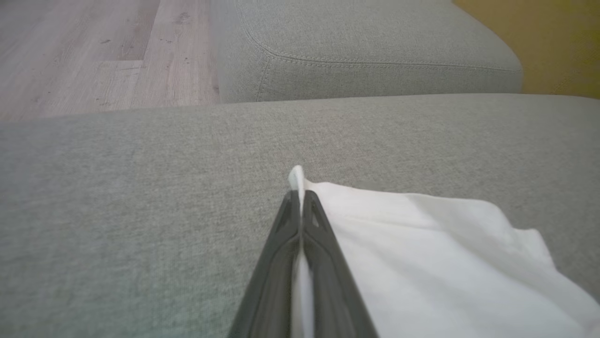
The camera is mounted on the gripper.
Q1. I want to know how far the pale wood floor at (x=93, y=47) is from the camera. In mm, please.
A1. It's roughly 778 millimetres from the lens.

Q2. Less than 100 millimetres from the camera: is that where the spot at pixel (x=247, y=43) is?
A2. No.

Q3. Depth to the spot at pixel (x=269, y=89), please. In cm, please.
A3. 29.8 centimetres from the camera.

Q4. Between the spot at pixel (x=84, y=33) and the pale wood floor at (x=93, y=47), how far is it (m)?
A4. I'd say 0.125 metres.

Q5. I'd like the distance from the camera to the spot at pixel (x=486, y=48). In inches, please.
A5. It's 15.1 inches away.

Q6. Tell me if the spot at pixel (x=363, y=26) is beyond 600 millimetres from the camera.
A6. No.

